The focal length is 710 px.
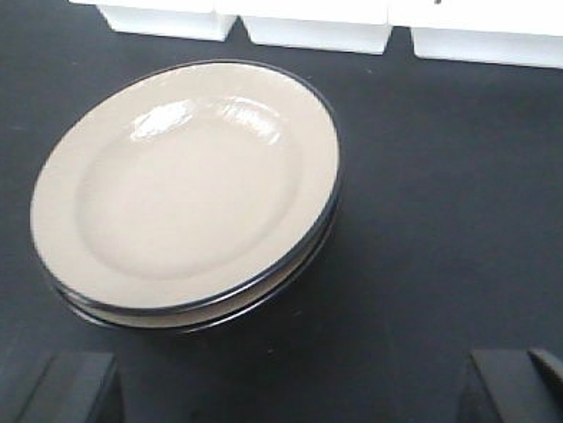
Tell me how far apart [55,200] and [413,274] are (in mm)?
257

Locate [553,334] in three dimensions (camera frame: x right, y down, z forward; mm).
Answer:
(169, 77, 437)

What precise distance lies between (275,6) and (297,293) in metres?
0.262

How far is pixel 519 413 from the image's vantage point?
0.099 m

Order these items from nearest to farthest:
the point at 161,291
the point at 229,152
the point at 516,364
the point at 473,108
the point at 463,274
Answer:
the point at 516,364 < the point at 161,291 < the point at 463,274 < the point at 229,152 < the point at 473,108

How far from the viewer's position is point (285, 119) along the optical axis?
51.2cm

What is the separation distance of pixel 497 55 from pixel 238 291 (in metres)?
0.309

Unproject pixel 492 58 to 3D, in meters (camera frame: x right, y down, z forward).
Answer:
(0.175, -0.127, 0.584)

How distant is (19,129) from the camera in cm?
66.4

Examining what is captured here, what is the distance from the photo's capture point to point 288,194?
1.565 feet

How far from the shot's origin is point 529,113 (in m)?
0.555

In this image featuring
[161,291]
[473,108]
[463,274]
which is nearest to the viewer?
[161,291]

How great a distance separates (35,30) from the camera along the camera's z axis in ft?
2.504

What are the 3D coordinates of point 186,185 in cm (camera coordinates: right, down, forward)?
(-6.9, -1.9, 51.6)

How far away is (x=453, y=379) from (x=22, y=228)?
36.6cm

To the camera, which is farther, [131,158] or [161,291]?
[131,158]

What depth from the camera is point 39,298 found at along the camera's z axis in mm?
537

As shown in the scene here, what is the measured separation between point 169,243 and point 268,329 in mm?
91

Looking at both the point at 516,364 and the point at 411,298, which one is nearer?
the point at 516,364

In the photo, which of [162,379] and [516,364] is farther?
[162,379]

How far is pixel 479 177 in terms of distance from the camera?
526mm

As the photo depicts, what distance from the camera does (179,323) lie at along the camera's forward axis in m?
0.437

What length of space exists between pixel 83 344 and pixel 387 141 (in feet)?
0.916
